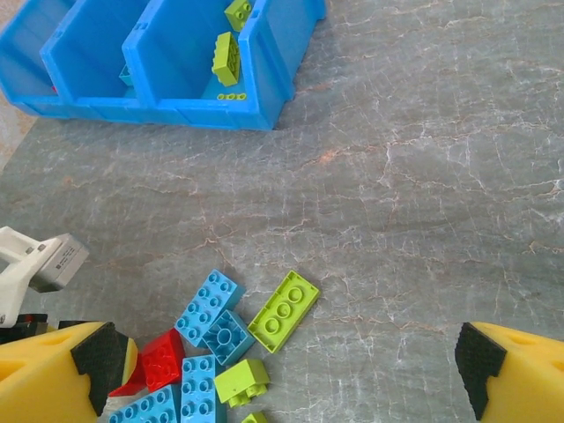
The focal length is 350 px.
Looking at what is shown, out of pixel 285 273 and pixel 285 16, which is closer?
pixel 285 273

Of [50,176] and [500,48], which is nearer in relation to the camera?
[500,48]

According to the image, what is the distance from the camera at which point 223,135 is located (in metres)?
0.423

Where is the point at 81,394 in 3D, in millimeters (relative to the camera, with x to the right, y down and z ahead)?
(-47, 42, 78)

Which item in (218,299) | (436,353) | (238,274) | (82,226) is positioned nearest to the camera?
(436,353)

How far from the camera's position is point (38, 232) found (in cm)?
46.3

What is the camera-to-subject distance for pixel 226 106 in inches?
14.09

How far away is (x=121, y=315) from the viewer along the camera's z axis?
0.360 m

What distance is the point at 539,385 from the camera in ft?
0.211

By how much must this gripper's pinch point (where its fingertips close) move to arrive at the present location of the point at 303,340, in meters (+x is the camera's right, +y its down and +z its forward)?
(0.015, 0.075, 0.195)

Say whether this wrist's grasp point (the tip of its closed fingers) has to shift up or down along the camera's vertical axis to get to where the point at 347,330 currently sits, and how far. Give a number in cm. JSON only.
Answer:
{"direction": "down", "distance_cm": 6.4}

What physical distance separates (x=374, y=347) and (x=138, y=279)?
0.254 m

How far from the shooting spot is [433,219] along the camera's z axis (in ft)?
0.967

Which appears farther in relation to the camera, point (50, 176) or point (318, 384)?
point (50, 176)

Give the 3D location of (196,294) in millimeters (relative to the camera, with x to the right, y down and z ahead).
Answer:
(-89, 85, 341)

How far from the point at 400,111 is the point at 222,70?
0.736ft

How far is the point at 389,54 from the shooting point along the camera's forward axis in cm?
39.1

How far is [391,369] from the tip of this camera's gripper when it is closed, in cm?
20.2

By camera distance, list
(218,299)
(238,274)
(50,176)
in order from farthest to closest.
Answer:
(50,176)
(238,274)
(218,299)

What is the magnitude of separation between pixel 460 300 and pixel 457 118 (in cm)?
17.2

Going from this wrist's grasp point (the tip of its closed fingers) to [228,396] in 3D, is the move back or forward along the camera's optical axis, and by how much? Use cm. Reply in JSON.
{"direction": "forward", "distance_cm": 16.5}

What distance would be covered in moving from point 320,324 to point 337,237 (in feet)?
0.258

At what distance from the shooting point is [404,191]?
31.4cm

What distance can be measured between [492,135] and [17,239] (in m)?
0.410

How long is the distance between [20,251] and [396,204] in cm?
31.1

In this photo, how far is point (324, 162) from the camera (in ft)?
1.169

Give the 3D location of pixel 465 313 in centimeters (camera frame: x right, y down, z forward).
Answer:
(13.5, 7.9, 25.7)
